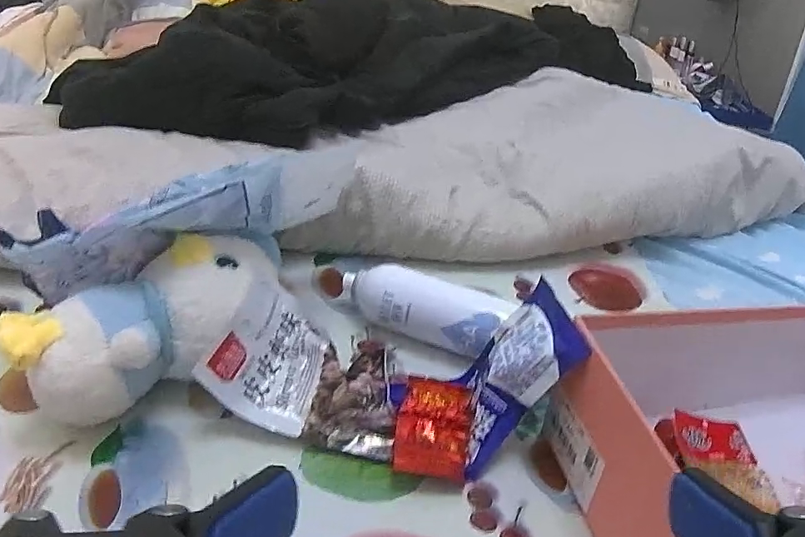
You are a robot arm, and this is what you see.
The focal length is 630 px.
With pixel x increasing to the right, is the plush toy's x-coordinate minus the image centre's x positive or negative?
[a] positive
[b] negative
[b]
To widen the gap between the white bottle at [420, 307] and the plush toy by nudging only the plush toy, which side of the plush toy do you touch, right or left, in the camera's view?
[a] left
[b] right
[b]
Would the blue-and-white wrapper be in the half of this photo touching the neighbouring image if the neighbour went on the right?
[a] no
[b] yes
[b]
Would turning the camera to the left make the blue-and-white wrapper drift toward the edge of the frame?
[a] yes
[b] no
[a]
If pixel rows were numbered from the bottom of the photo upward, which of the white bottle at [420, 307] or the red packet at [433, 428] would sit on a higher-numbered row?
[a] the white bottle
[b] the red packet
[a]
